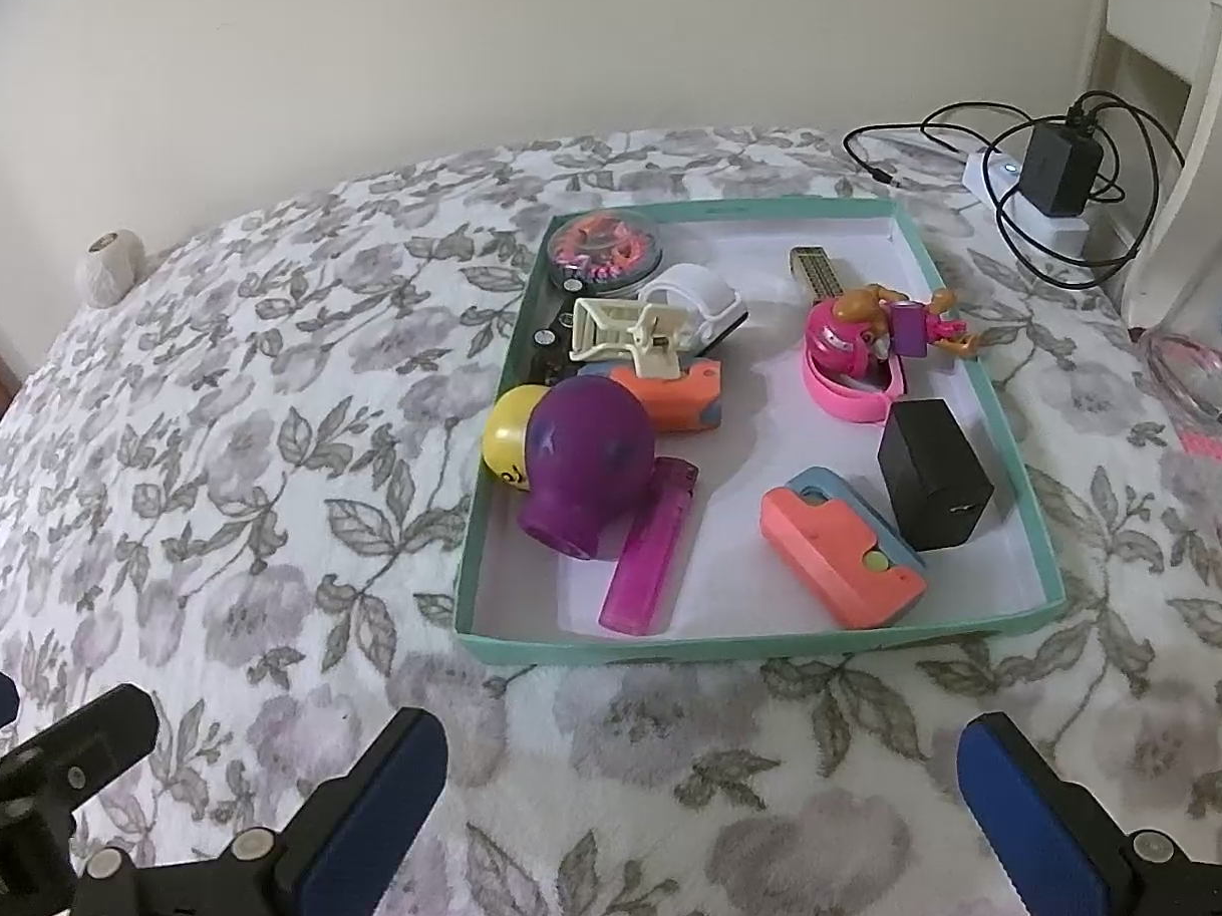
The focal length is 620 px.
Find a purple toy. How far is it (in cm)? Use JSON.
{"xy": [588, 434], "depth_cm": 23.0}
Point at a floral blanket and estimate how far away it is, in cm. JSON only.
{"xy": [677, 896], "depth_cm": 19.0}
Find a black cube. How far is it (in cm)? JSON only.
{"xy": [939, 489], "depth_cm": 22.3}
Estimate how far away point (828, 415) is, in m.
0.296
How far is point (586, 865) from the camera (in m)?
0.197
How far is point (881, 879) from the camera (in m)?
0.188
